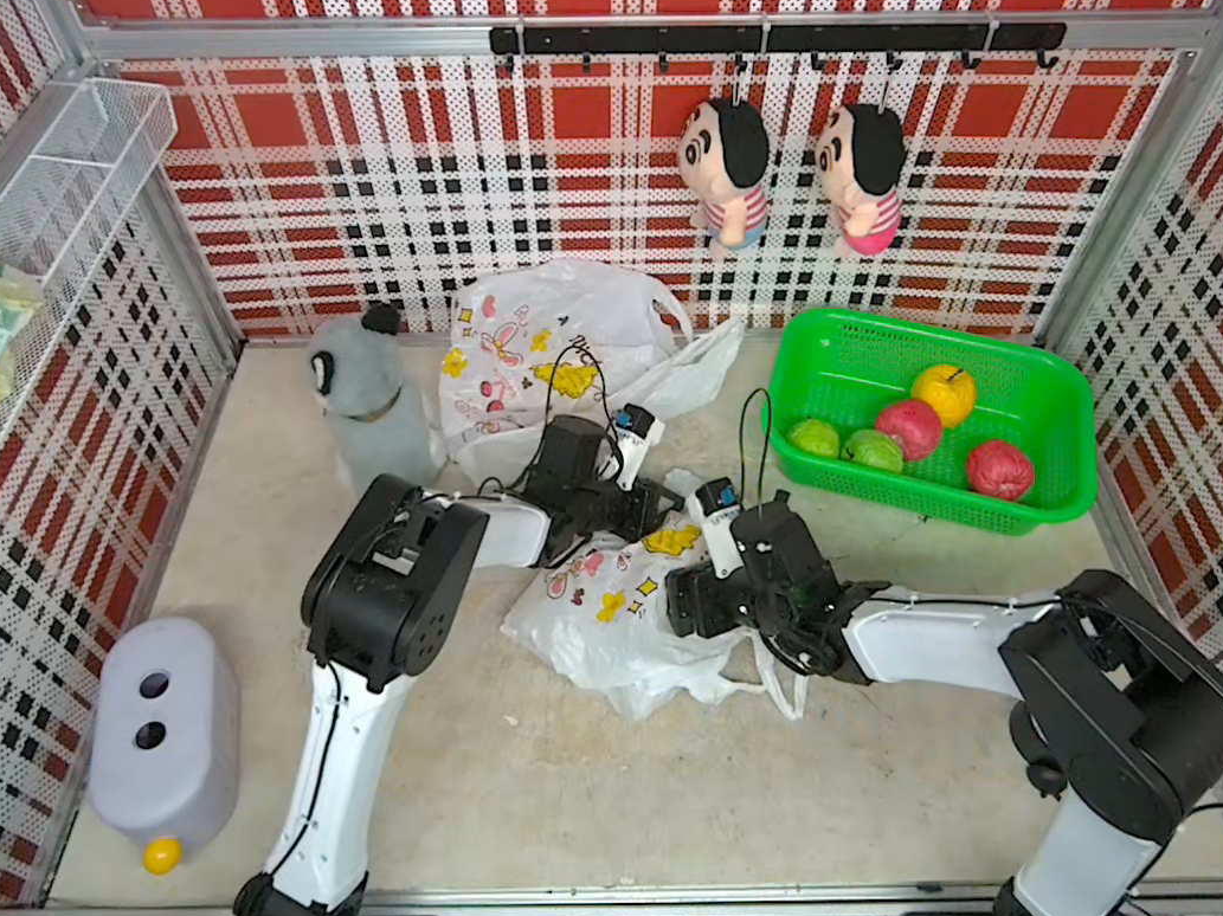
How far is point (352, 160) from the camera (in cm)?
105.4
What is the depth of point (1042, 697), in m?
0.49
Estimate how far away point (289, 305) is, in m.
1.24
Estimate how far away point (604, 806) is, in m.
0.84
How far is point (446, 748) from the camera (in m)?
0.88
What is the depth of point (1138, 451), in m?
1.09
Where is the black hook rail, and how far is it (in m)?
(966, 43), 0.903 m
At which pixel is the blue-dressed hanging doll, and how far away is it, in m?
(725, 146), 0.925 m
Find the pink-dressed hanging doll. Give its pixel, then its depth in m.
(861, 154), 0.940 m
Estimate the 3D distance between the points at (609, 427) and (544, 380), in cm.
21.4
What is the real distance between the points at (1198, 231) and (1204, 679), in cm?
68.3
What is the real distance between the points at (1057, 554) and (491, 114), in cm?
83.6
